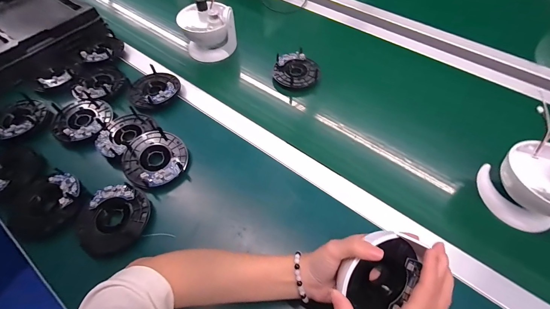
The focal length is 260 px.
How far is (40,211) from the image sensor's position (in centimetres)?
40.7

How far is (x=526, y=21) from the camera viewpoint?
79.3 cm

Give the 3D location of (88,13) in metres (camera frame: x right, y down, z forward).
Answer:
(-0.436, -0.330, 0.613)

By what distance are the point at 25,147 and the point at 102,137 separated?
0.132 meters

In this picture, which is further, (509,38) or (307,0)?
(509,38)

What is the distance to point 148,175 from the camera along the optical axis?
42.2cm

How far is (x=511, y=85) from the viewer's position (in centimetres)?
66.6

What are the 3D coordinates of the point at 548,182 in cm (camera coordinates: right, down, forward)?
(37.9, 3.8, 36.3)

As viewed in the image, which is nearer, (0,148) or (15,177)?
(15,177)

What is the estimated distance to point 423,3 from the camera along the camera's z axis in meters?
0.966

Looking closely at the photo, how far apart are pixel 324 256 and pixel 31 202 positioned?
45.6cm

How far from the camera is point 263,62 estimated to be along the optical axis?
961 millimetres

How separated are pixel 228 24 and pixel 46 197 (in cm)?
46.9

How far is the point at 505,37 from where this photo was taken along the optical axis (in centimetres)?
84.6

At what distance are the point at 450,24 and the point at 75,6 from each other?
1.164 m

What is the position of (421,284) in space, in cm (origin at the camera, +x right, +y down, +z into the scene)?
(14.2, 12.6, 25.4)

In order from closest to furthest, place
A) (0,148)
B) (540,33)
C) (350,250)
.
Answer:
1. (350,250)
2. (0,148)
3. (540,33)

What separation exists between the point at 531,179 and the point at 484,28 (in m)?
0.779

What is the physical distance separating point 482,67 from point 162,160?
83.0cm

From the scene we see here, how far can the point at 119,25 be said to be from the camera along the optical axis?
25.01 inches

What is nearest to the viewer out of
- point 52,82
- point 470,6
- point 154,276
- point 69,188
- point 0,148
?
point 154,276

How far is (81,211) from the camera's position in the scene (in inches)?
15.51

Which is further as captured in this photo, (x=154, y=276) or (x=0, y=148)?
(x=0, y=148)
